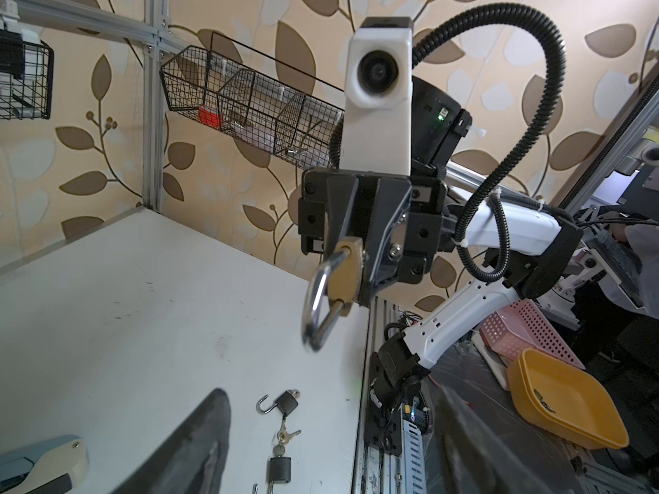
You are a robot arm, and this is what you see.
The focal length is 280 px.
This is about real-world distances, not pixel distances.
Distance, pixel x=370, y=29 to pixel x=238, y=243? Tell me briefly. Estimated: 805 mm.
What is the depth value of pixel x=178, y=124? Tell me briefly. I'd estimate 759 mm.
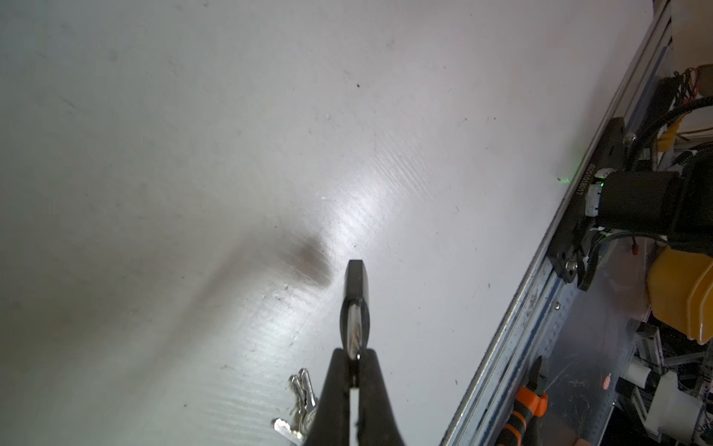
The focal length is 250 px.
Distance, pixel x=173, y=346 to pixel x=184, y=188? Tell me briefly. Estimated: 68 mm.
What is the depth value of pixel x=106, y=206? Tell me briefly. I'd estimate 95 mm.
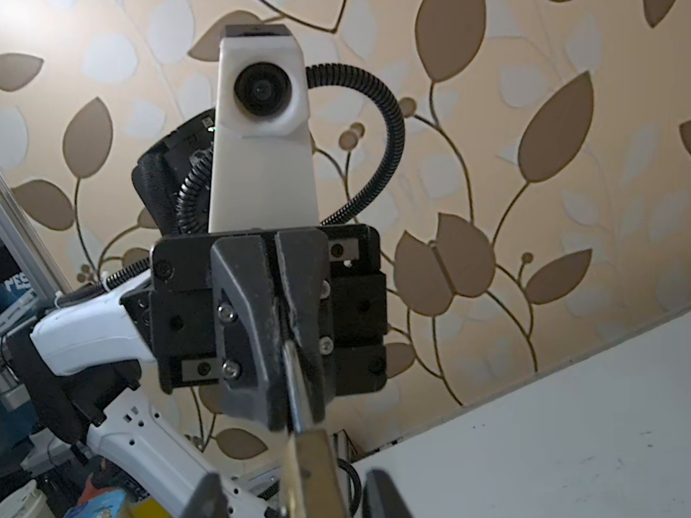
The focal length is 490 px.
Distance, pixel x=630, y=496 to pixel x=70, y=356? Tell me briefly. Estimated: 565 mm.
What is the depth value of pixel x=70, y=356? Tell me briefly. I'd estimate 428 mm.
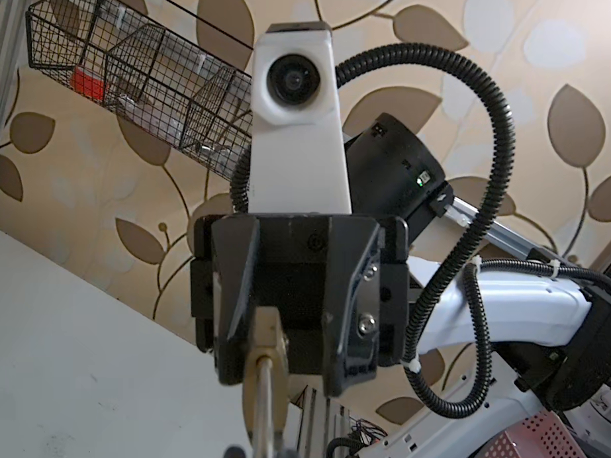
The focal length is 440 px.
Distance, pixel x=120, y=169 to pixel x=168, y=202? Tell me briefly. Estimated: 104 mm.
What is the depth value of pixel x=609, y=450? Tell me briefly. I'd estimate 1222 mm.
